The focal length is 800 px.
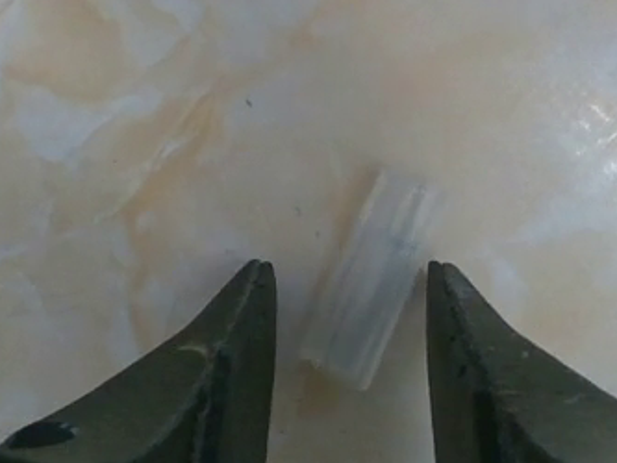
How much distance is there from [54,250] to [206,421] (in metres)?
0.085

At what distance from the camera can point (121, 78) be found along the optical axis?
154 mm

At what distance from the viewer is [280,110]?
0.153m

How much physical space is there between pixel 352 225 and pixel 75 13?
67 millimetres

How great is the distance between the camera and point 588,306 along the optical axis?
0.154m

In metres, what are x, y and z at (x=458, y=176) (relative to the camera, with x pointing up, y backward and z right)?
(0.011, -0.153, 0.029)

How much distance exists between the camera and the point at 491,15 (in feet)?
0.498

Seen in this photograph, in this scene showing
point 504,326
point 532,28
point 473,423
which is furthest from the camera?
point 532,28

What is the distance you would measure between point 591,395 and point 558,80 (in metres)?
0.083

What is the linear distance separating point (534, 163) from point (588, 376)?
43 mm

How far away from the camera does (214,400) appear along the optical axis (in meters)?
0.087

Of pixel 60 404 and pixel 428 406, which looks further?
pixel 60 404

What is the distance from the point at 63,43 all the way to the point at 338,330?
0.076 metres

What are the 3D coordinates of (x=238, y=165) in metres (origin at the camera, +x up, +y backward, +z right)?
(0.013, -0.154, -0.013)

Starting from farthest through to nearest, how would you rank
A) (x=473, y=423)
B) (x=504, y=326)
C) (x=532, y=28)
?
(x=532, y=28)
(x=504, y=326)
(x=473, y=423)

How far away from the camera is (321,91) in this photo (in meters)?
0.153

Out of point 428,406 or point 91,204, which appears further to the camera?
point 91,204

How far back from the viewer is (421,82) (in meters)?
0.153

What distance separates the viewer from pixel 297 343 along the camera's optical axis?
0.106 m

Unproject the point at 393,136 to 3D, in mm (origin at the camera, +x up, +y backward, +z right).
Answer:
(18, -153, 17)

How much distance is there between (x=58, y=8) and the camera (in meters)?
0.153

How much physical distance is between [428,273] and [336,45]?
0.047 m

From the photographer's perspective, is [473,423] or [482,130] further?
[482,130]
